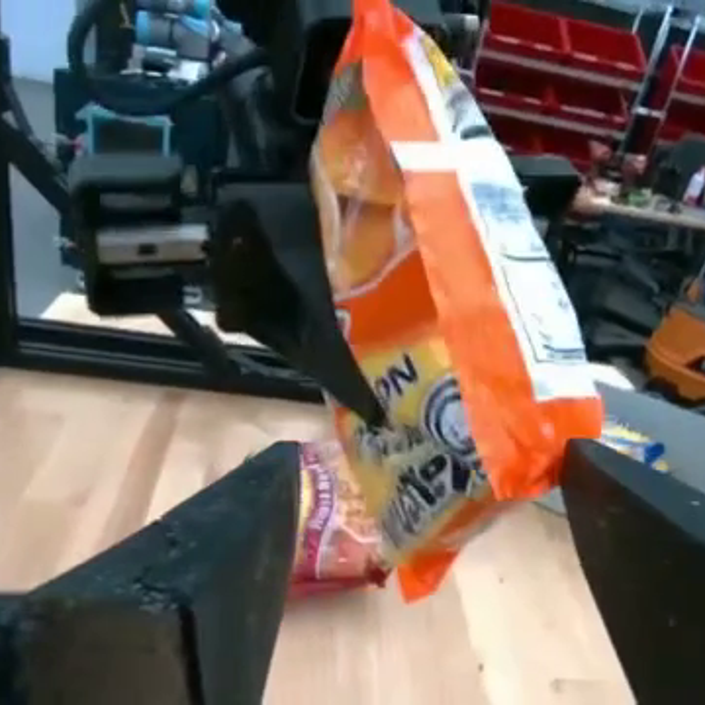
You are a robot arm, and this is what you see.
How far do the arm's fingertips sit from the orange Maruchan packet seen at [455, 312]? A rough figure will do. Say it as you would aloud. Four centimetres.
